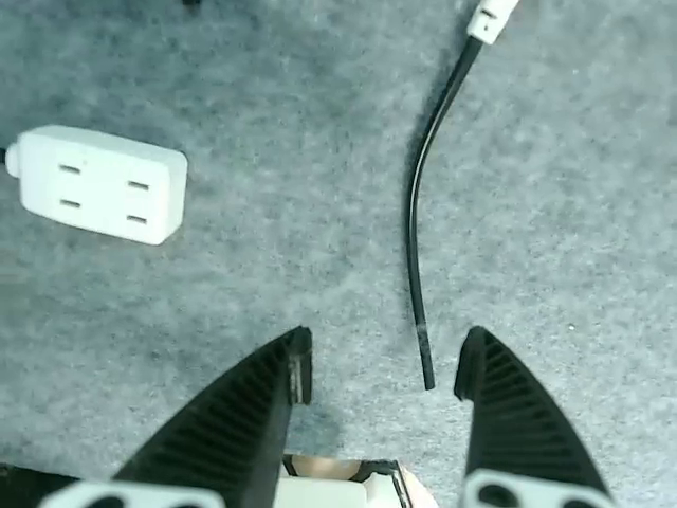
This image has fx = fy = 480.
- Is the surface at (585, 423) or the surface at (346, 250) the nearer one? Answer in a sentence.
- In this photo, of the surface at (585, 423) and the surface at (346, 250), the one closer to the camera is the surface at (346, 250).
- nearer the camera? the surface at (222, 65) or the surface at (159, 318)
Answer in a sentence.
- Between the surface at (222, 65) and the surface at (159, 318), the one that comes first in depth is the surface at (222, 65).
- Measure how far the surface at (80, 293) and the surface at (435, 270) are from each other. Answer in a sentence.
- A straight line from the surface at (80, 293) to the surface at (435, 270) would be 5.5 inches long.
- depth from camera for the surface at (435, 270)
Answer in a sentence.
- From the lens, the surface at (435, 270) is about 7.3 inches away.
